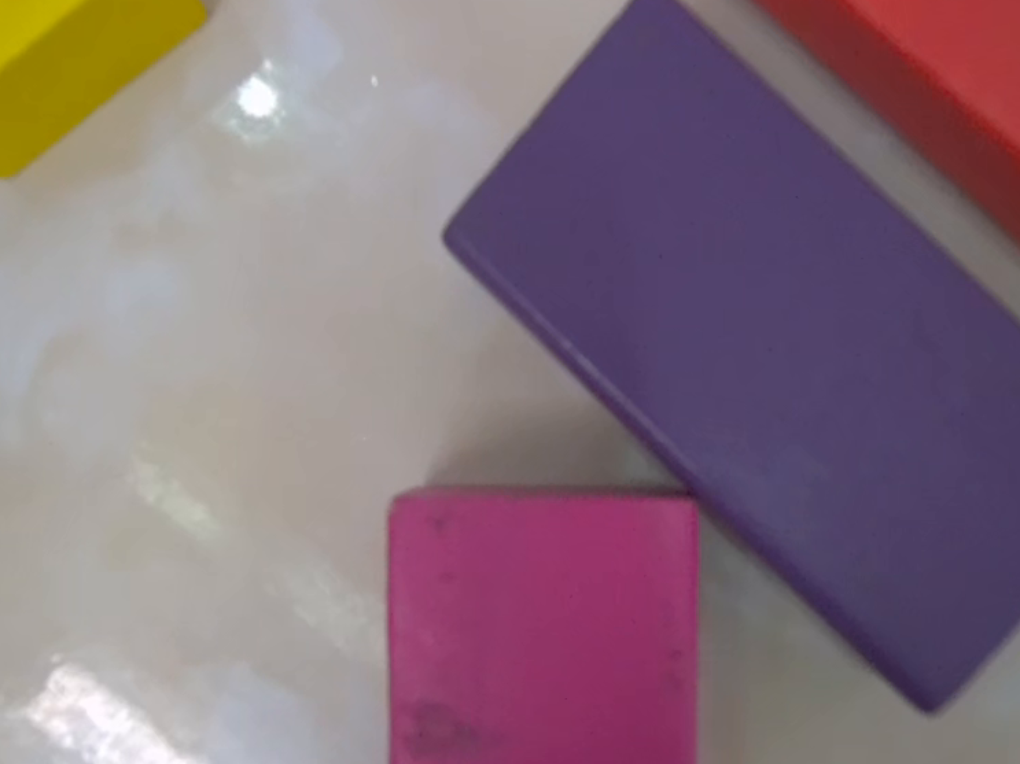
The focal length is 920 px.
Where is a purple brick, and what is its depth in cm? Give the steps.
Location: (886, 435)
Opposite edges: (677, 472), (911, 223)
Span in the image = sqrt((911 - 677)**2 + (472 - 223)**2) = 342 px
True span ~ 2.9 cm
Depth = focal length * true span / span in the image = 920 * 2.9 / 342 = 7.8 cm
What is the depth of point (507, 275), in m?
0.084
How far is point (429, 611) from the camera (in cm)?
8.2
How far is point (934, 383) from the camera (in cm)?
8.1
